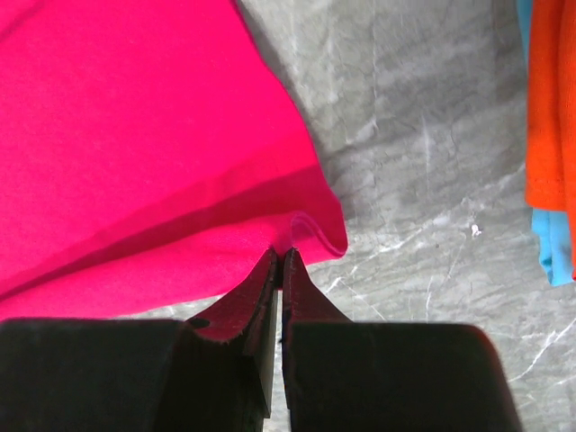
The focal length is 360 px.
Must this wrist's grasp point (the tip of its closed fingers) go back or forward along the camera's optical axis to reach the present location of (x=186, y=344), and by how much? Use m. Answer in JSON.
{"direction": "back", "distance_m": 0.114}

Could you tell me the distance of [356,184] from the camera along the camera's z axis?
0.596 ft

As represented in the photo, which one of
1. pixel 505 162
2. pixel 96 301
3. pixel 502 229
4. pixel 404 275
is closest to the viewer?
pixel 505 162

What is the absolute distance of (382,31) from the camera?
13.8 centimetres

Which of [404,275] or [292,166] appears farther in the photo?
[404,275]

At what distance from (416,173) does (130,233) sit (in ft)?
0.553

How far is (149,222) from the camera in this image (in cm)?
20.8

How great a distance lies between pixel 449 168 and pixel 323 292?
11.2cm

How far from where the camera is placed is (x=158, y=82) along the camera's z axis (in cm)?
15.9

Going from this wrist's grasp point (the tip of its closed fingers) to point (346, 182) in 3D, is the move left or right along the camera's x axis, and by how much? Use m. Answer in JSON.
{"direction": "right", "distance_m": 0.032}

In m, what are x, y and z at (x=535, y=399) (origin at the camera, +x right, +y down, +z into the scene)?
(0.194, 0.150, 0.283)

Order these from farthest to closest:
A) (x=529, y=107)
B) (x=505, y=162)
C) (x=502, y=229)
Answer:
1. (x=502, y=229)
2. (x=505, y=162)
3. (x=529, y=107)

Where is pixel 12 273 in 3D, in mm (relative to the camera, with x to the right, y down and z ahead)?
(-200, 42, 247)

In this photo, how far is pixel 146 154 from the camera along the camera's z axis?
182 millimetres

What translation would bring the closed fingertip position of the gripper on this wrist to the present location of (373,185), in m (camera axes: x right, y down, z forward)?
(0.045, -0.033, 0.032)

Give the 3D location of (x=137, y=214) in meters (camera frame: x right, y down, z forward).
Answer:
(-0.092, 0.000, 0.206)

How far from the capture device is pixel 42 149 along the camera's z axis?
0.188 m

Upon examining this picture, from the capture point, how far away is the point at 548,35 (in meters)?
0.112

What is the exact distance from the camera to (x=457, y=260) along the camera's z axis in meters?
0.204

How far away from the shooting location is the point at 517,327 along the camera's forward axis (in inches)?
9.19

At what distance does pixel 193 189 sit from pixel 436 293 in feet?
0.529

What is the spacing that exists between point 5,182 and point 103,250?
65 millimetres

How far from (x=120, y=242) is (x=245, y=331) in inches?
7.15

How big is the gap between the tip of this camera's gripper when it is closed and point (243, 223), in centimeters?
5.1

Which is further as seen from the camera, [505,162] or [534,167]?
[505,162]

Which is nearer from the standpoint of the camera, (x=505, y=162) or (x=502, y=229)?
(x=505, y=162)

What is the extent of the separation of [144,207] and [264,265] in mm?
112
